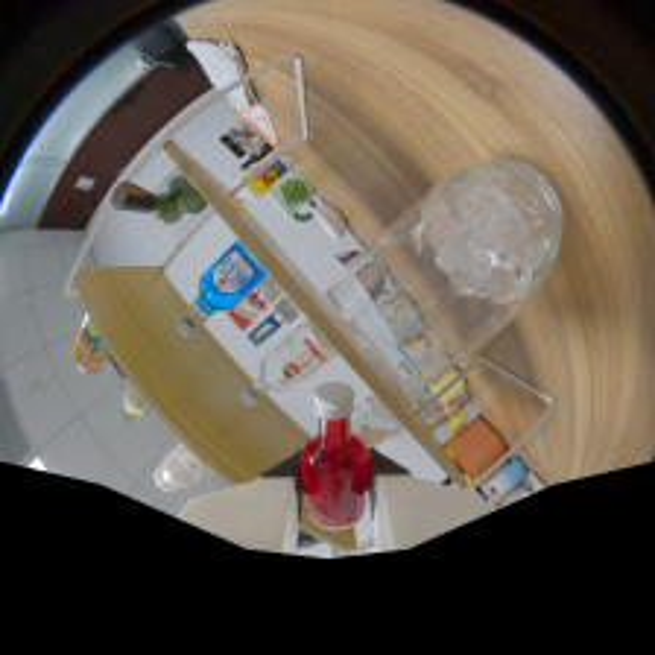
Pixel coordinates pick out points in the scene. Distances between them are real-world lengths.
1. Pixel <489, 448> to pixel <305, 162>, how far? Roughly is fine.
88 cm
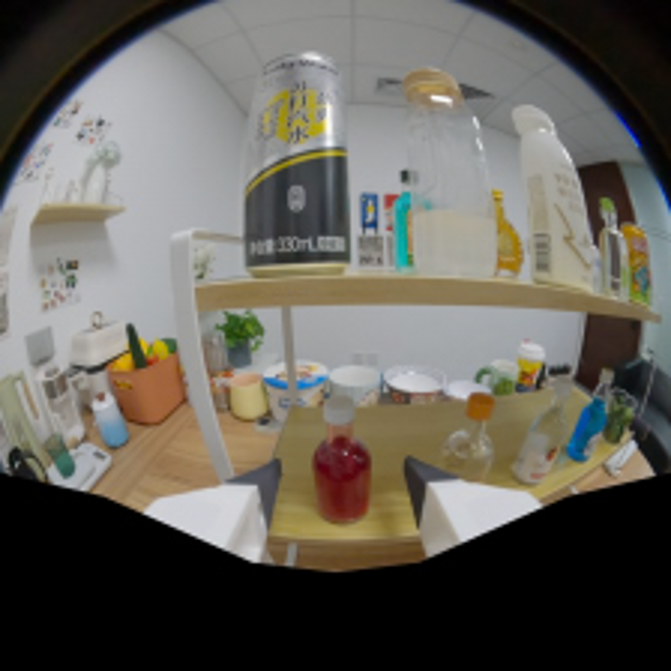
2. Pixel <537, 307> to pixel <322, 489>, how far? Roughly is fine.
16 cm
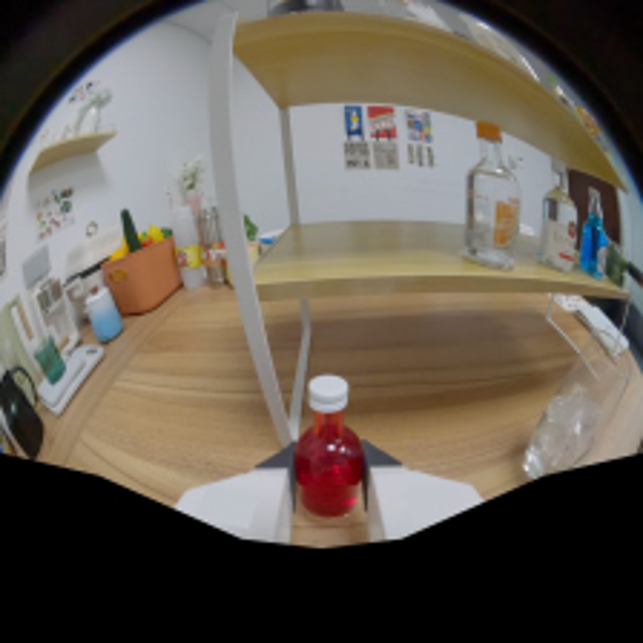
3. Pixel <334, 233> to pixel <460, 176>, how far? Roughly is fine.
206 cm
